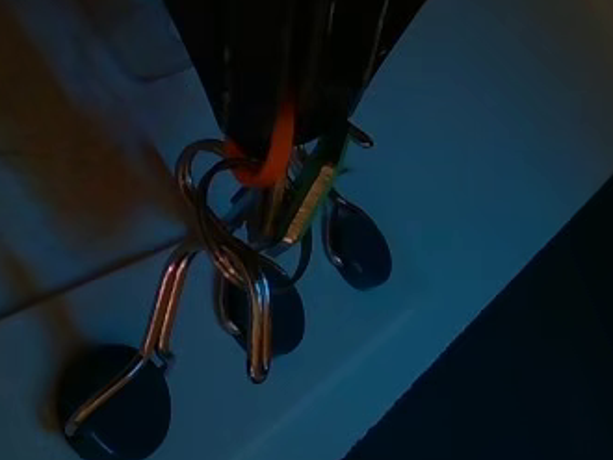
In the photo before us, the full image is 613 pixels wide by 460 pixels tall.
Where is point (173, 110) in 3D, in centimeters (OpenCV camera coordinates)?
(-2.7, -2.4, 14.5)

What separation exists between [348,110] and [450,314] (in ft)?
0.413

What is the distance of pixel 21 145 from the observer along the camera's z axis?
0.114 meters

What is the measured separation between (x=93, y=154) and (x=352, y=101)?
0.054 metres

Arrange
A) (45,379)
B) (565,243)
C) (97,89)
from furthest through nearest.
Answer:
(565,243) → (97,89) → (45,379)

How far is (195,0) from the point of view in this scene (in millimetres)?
77

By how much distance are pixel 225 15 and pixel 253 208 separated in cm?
3.7

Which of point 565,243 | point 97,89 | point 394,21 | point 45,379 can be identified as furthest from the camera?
point 565,243

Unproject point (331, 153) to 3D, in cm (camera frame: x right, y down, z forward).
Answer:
(0.3, -1.0, 10.1)

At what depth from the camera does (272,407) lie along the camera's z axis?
0.140m

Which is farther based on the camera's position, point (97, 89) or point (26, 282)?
point (97, 89)

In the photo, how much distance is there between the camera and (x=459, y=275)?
22.2 cm

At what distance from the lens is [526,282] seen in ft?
0.857

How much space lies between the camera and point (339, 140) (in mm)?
101

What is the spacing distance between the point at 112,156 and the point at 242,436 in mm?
56

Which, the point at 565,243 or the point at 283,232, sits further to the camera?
the point at 565,243

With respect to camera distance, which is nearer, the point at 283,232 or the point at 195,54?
the point at 195,54

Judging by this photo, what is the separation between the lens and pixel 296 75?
0.086 meters

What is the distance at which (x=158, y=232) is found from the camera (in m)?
0.131

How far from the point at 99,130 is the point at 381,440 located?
0.093 m

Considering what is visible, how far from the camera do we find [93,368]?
0.353ft

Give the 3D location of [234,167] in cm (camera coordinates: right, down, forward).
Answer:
(-1.1, -0.9, 10.6)

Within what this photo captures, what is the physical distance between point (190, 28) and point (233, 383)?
2.86 inches
